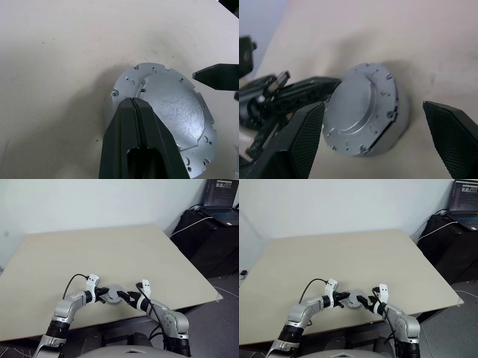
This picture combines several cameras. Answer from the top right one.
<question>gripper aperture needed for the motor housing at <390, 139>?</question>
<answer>The motor housing at <390, 139>: about 0.08 m.</answer>
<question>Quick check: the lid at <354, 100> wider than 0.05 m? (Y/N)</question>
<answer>Y</answer>
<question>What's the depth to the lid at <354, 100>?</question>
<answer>That's 0.13 m.</answer>
